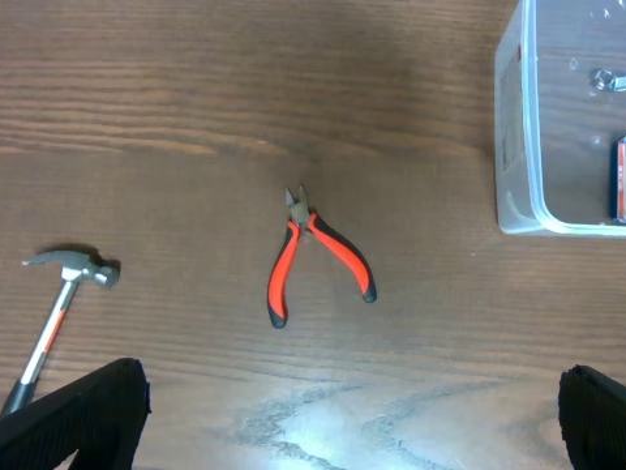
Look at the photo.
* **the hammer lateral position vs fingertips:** Left 21 centimeters.
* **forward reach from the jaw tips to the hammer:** 21 centimeters.
